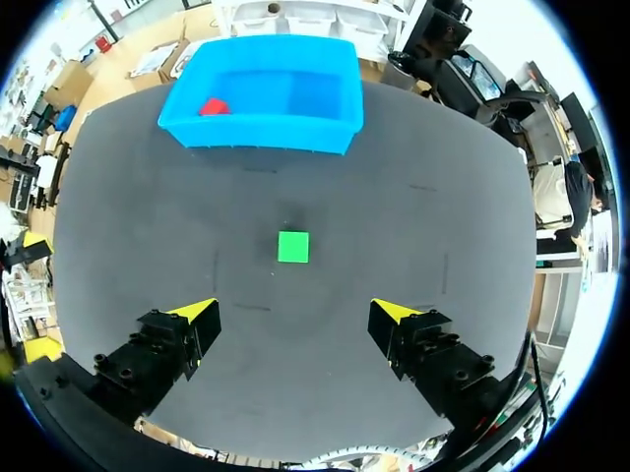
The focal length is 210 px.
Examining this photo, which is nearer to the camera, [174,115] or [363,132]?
[174,115]

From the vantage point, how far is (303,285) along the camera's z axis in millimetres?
223

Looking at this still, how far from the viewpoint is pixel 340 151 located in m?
0.235

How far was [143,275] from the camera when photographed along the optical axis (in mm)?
214

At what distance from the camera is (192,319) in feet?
0.236

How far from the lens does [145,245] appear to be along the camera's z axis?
21.9 cm

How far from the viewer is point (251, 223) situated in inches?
9.00

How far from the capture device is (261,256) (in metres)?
0.225

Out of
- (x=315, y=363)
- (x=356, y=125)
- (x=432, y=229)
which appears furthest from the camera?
(x=432, y=229)

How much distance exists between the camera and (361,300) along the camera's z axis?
0.730 feet

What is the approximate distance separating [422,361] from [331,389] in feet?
0.730

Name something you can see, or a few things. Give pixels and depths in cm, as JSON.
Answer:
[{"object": "small green cube", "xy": [291, 246], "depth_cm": 19.9}, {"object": "blue plastic box", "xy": [285, 134], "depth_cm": 20.6}, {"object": "small red cube", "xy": [213, 106], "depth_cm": 21.3}]

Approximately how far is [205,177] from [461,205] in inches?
13.96

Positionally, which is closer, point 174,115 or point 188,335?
point 188,335

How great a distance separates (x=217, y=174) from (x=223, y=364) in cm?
23.9

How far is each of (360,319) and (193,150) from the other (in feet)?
0.980

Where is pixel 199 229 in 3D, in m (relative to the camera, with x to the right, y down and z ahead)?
(-0.123, 0.000, 0.225)

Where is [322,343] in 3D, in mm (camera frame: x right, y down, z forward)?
(22, 132, 215)
